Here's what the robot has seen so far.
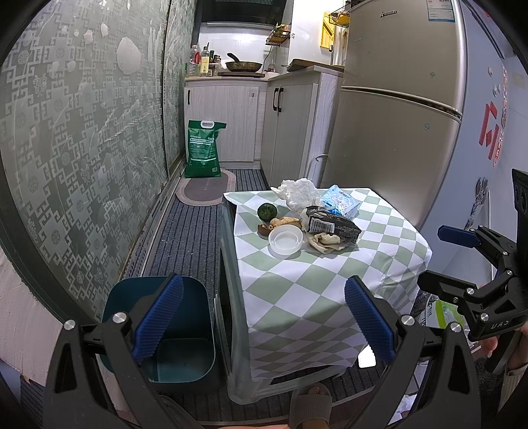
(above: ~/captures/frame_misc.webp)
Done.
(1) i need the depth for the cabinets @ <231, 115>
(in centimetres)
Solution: approx. 130.6 cm
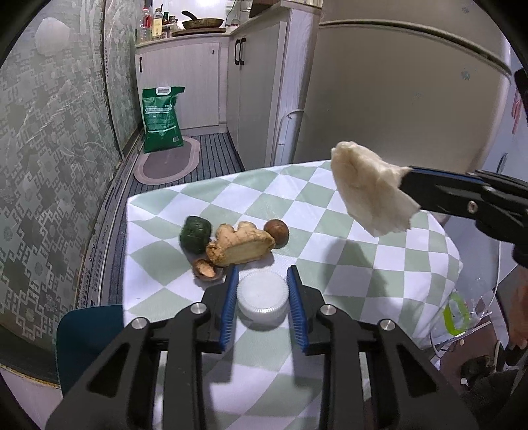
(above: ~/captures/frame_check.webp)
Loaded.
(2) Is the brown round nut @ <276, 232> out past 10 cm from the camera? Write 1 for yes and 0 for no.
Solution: 1
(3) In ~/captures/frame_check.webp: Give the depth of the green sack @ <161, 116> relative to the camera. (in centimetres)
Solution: approx. 100.7 cm
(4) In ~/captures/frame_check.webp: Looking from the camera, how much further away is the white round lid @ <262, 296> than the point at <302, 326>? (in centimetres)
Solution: approx. 3.0 cm
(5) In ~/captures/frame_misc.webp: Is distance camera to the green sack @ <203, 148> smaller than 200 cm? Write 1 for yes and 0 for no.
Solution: 1
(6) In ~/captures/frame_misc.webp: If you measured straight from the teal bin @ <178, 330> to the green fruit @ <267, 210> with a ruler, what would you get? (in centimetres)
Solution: approx. 45.3 cm
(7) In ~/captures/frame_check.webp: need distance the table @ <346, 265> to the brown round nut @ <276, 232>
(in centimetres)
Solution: approx. 6.0 cm
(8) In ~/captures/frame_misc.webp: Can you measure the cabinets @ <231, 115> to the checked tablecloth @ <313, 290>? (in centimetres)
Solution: approx. 140.3 cm
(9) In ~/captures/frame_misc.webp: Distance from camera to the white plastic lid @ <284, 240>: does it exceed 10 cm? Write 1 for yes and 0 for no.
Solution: 1
